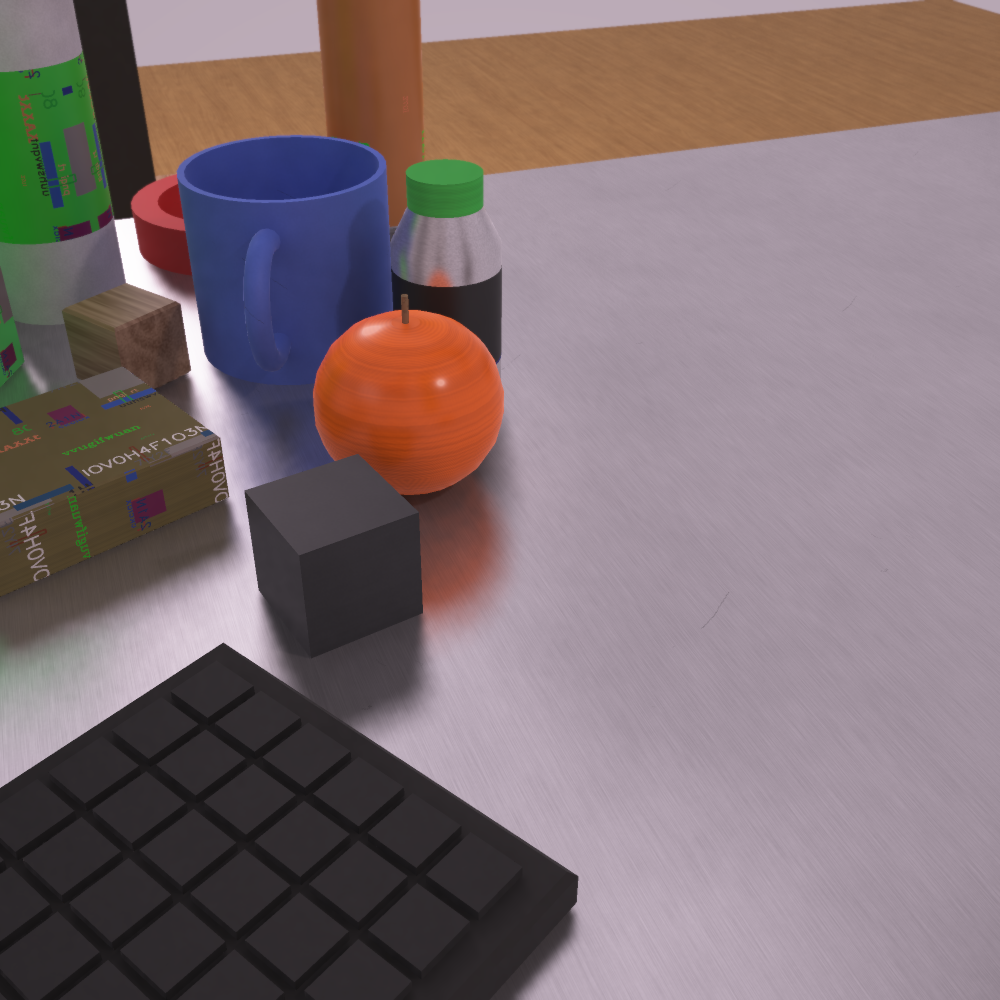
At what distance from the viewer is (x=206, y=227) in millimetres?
465

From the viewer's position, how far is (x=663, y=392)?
0.49m

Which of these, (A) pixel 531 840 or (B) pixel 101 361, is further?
(B) pixel 101 361

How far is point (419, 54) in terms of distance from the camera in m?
0.60

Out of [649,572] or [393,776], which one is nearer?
[393,776]

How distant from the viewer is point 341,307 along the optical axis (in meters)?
0.48

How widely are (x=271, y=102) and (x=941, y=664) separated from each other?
14.008ft

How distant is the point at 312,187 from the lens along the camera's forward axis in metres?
0.53

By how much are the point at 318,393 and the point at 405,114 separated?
262 mm

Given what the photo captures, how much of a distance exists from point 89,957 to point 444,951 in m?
0.08

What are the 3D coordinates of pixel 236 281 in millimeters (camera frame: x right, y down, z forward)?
(-108, -90, 471)

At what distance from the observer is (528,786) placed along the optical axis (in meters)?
0.31

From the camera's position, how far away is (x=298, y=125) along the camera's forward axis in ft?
13.10

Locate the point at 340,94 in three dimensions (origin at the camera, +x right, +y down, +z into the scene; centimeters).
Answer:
(-8.3, -21.1, 59.7)

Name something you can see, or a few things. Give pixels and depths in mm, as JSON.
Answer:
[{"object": "mug", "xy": [300, 243], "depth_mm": 461}, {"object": "block", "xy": [336, 553], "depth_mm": 337}]

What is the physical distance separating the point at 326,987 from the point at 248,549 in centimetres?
18.4

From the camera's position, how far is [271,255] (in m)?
0.44

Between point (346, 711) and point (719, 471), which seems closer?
point (346, 711)
